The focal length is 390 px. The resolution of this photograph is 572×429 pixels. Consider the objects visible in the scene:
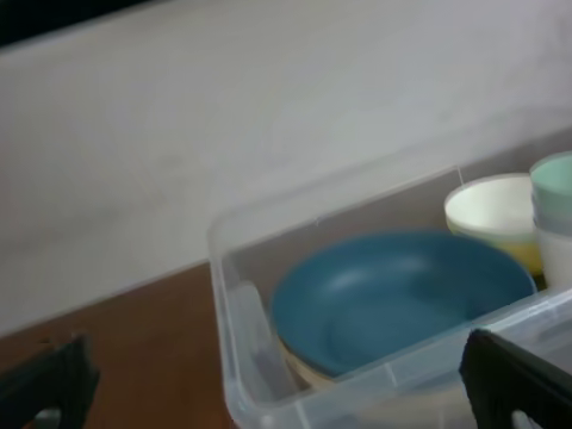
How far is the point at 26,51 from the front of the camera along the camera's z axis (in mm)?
507

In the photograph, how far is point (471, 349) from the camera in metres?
0.09

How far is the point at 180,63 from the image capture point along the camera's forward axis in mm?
550

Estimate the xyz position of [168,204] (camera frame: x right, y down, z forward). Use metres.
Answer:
(-0.184, -0.016, 0.603)

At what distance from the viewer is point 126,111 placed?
55.2 centimetres

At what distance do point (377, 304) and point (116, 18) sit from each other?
49.6 centimetres

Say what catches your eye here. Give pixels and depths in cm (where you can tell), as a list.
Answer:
- container (240,286)
- blue plate (400,292): 37.5 cm

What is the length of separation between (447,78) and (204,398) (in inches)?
23.53

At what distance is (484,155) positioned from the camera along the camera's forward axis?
44.7cm

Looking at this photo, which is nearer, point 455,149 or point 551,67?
point 455,149

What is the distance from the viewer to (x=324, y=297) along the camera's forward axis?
37.5 cm

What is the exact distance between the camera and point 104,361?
45.9 cm

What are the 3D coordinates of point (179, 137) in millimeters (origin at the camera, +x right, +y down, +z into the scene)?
(-160, -115, 578)

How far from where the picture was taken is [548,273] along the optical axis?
1.027ft

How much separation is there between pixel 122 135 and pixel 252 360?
0.46 meters

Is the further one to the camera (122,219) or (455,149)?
(122,219)

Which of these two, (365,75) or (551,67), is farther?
(551,67)

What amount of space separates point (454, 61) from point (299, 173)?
31.5cm
